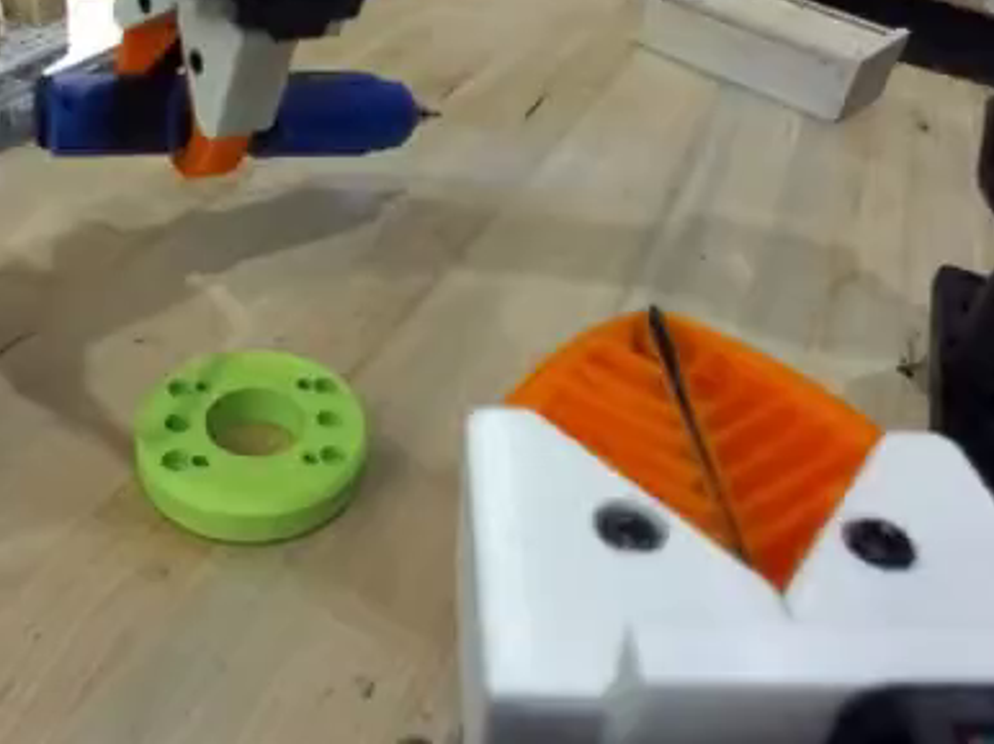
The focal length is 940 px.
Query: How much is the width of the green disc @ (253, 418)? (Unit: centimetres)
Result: 8.3 centimetres wide.
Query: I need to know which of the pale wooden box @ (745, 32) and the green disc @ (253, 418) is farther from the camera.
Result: The farther one is the pale wooden box.
